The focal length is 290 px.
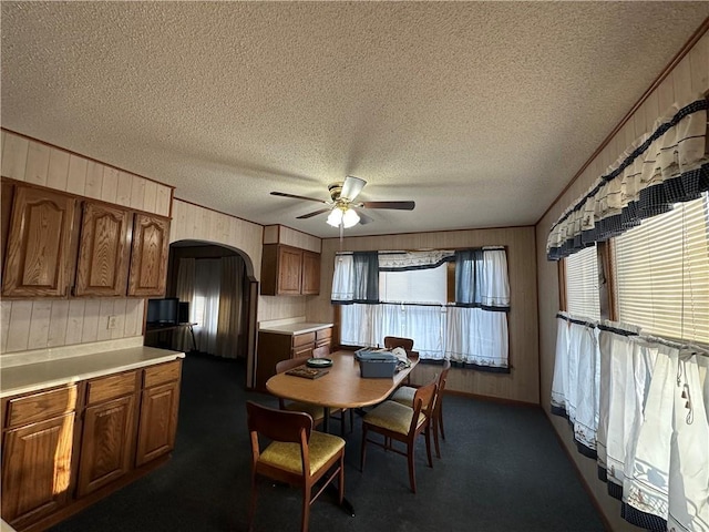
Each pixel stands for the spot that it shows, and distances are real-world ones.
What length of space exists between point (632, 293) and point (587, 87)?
3.82 ft

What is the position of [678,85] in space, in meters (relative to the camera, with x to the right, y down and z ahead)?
(1.30, -0.72, 1.16)

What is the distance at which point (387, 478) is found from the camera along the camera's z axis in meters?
2.38

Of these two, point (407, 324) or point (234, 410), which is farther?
point (407, 324)

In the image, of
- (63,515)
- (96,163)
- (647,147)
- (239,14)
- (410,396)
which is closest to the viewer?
(239,14)

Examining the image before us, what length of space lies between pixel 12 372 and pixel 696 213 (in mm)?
3690

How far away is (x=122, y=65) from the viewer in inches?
50.8

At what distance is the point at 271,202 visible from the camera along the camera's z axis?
10.5 ft

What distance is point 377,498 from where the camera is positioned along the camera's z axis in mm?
2137

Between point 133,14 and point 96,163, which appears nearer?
point 133,14

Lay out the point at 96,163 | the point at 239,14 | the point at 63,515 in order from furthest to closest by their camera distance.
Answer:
1. the point at 96,163
2. the point at 63,515
3. the point at 239,14

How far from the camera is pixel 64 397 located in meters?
1.81

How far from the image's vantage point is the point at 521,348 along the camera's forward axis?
12.9ft

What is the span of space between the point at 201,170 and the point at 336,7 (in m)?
1.85

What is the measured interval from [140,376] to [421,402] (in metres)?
2.15

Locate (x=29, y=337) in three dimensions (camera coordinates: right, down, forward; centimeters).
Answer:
(-230, 50, 205)

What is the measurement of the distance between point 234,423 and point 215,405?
0.67 metres

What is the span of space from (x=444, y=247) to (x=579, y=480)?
292 cm

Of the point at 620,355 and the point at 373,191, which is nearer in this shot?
the point at 620,355

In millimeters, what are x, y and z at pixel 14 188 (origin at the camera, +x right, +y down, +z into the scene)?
(-2134, -484, 1827)

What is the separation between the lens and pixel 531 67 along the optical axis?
122 cm

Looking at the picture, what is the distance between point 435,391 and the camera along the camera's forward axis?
2.52 metres

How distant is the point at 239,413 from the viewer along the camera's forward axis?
347 centimetres
